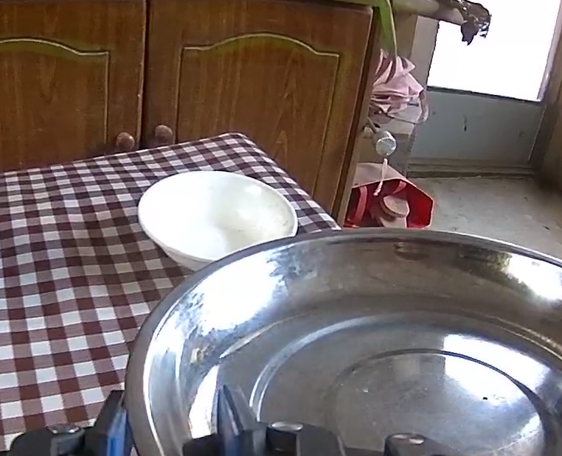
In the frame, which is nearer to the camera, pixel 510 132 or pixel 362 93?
pixel 362 93

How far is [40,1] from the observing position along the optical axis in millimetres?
643

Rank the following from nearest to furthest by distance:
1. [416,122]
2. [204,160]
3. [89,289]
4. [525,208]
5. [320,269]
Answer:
1. [320,269]
2. [89,289]
3. [204,160]
4. [416,122]
5. [525,208]

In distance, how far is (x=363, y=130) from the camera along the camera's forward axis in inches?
38.79

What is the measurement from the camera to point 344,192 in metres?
1.062

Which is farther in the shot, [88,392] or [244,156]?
[244,156]

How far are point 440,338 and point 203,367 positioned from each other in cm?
9.8

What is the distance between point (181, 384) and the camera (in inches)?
6.24

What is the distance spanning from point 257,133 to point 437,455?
0.829 m

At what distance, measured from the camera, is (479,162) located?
7.004 ft

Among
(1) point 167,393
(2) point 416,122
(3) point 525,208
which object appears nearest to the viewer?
(1) point 167,393

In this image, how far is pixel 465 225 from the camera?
1.715 metres

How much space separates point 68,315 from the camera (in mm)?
440

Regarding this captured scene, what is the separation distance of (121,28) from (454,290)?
0.643 metres

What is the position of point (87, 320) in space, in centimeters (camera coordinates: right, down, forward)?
(-16.3, 7.8, 44.1)

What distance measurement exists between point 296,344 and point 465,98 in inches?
77.50

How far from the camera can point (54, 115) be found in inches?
28.83

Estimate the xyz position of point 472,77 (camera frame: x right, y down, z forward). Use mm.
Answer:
(743, -573, 1960)

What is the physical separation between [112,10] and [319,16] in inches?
12.66

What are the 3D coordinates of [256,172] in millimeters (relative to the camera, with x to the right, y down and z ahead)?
(-31, -72, 708)

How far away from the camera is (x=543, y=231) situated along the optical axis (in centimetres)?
181.1

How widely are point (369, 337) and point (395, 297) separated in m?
0.023

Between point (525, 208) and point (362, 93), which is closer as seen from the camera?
point (362, 93)
